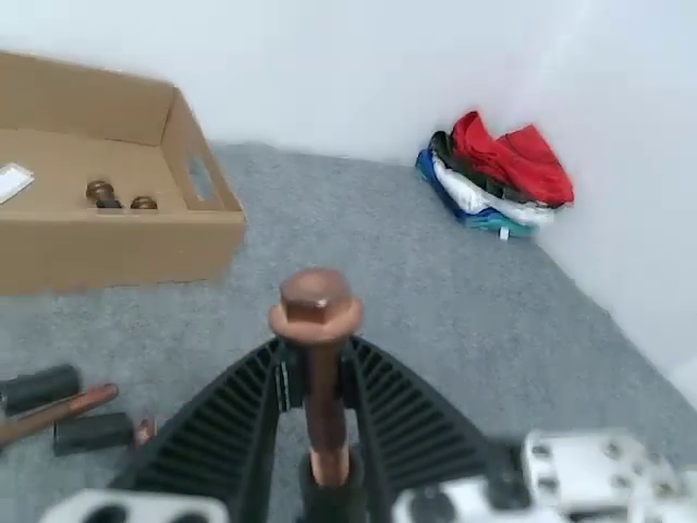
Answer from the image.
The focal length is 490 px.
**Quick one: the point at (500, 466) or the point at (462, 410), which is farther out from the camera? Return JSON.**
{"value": "point at (462, 410)"}

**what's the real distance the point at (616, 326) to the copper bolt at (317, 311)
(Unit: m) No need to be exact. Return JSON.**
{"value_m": 0.65}

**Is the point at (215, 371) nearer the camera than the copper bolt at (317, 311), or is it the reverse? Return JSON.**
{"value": "copper bolt at (317, 311)"}

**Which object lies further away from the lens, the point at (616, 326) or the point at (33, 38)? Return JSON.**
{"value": "point at (616, 326)"}

